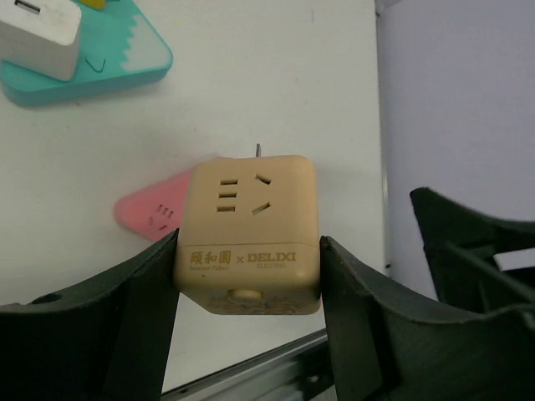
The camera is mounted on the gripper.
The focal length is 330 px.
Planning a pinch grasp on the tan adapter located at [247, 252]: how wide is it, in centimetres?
5.4 centimetres.
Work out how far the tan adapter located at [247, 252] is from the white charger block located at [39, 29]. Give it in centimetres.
19.7 centimetres.
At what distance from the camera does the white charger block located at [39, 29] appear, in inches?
7.8 inches.
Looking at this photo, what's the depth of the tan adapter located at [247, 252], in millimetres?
119 millimetres.
